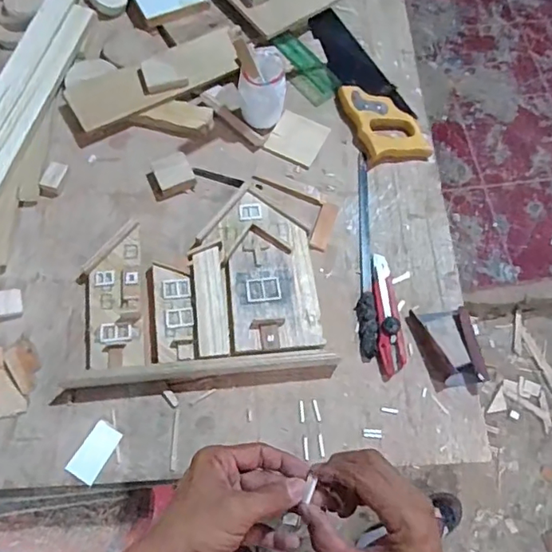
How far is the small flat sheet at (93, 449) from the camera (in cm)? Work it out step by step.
Edge pixels: (113, 427), (77, 478)
Actual size ≈ 7.3 cm
Size in the image = √((113 - 77)² + (478 - 427)²) = 62 px
Focal length ≈ 520 px
Depth = focal length · actual size / size in the image = 520 · 7.3 / 62 = 61.2 cm
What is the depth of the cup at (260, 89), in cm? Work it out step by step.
Edge pixels: (262, 46), (262, 133)
Actual size ≈ 12.5 cm
Size in the image = 133 - 46 = 87 px
Depth = focal length · actual size / size in the image = 520 · 12.5 / 87 = 74.7 cm
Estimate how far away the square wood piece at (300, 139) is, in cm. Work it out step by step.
Edge pixels: (274, 128), (319, 151)
Actual size ≈ 7.8 cm
Size in the image = √((319 - 274)² + (151 - 128)²) = 51 px
Depth = focal length · actual size / size in the image = 520 · 7.8 / 51 = 79.5 cm
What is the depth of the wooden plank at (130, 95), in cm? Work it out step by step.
Edge pixels: (74, 116), (234, 48)
Actual size ≈ 26.5 cm
Size in the image = √((234 - 74)² + (116 - 48)²) = 174 px
Depth = focal length · actual size / size in the image = 520 · 26.5 / 174 = 79.2 cm
